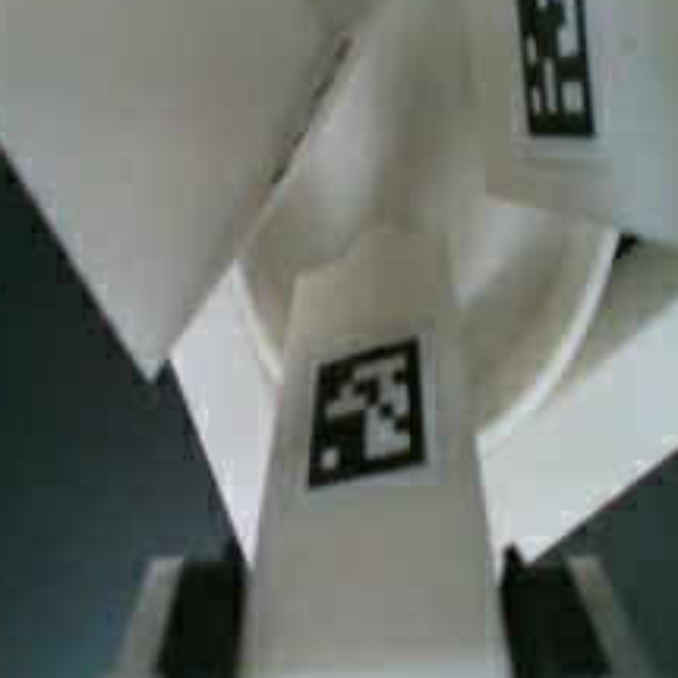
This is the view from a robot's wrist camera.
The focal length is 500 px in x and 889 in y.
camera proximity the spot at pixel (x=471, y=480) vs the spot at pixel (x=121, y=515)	The spot at pixel (x=471, y=480).
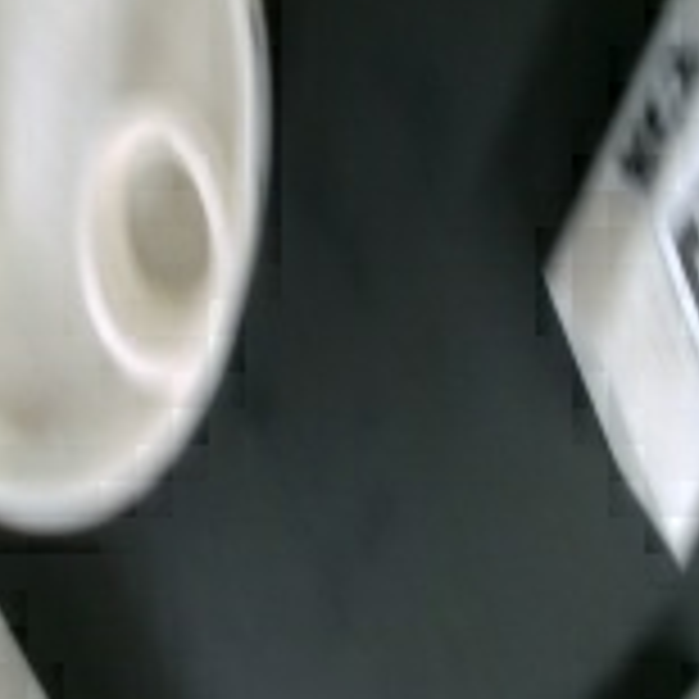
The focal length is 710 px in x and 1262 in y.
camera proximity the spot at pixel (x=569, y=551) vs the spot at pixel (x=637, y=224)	The spot at pixel (x=637, y=224).
